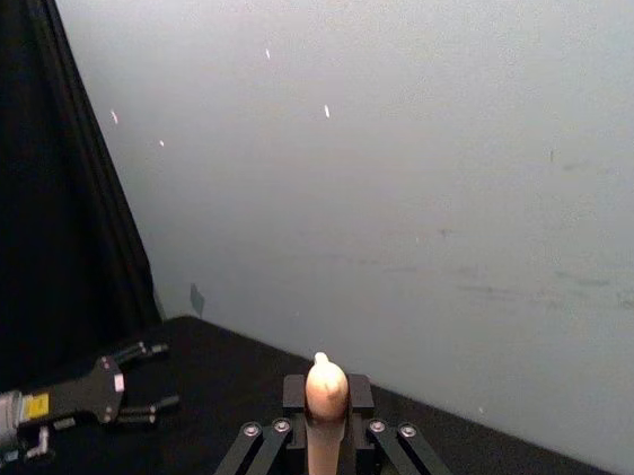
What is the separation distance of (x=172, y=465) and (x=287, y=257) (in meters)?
0.308

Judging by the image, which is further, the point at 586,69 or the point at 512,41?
the point at 512,41

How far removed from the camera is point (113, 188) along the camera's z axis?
3.350 feet

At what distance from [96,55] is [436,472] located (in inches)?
40.21

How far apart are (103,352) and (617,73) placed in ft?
3.066

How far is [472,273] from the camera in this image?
0.444 metres

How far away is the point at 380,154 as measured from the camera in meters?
0.476

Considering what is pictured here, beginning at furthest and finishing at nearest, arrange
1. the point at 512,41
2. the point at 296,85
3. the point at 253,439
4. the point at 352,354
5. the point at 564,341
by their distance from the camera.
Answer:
1. the point at 352,354
2. the point at 296,85
3. the point at 564,341
4. the point at 512,41
5. the point at 253,439

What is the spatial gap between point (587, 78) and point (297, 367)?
521 millimetres

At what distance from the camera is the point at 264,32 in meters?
0.538

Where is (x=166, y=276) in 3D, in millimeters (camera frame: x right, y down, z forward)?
(-350, 92, 1020)

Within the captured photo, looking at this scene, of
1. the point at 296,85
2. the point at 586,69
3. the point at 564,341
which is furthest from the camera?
the point at 296,85

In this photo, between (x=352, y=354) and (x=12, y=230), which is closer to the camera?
(x=352, y=354)

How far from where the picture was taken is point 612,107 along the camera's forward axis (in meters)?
0.320

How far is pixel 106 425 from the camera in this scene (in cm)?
41.6

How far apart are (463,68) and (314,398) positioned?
0.334 m

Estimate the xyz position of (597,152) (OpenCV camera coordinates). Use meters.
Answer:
(0.208, -0.063, 0.334)

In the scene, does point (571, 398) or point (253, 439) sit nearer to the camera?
point (253, 439)

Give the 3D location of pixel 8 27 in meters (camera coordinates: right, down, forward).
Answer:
(-0.641, -0.436, 0.907)

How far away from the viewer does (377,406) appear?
544 millimetres

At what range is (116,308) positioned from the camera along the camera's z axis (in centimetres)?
105.8

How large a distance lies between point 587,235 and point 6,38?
1098mm

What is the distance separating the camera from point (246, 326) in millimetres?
819
